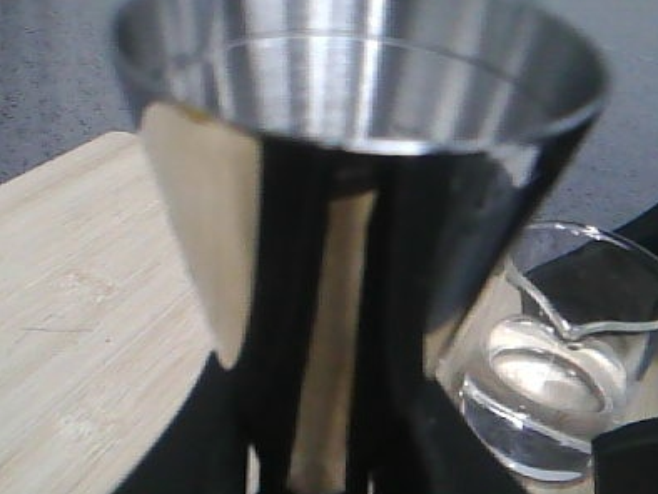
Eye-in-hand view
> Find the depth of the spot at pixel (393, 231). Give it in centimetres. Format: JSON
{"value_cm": 6.4}
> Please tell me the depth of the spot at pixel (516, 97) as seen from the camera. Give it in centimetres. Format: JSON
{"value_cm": 10.1}
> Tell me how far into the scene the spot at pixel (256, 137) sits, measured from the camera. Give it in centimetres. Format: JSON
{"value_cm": 5.9}
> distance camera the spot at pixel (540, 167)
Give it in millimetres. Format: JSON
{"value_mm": 67}
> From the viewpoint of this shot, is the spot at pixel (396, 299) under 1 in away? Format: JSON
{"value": false}
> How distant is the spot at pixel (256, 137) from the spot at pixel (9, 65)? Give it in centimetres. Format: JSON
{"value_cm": 45.3}
